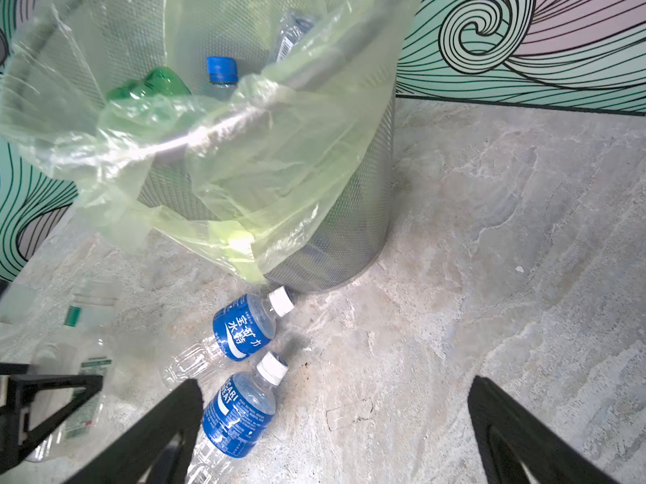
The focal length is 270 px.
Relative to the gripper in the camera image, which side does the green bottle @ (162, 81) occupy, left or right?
left

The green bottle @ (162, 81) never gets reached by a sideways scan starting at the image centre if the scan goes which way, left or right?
right

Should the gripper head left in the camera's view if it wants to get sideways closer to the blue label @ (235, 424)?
yes

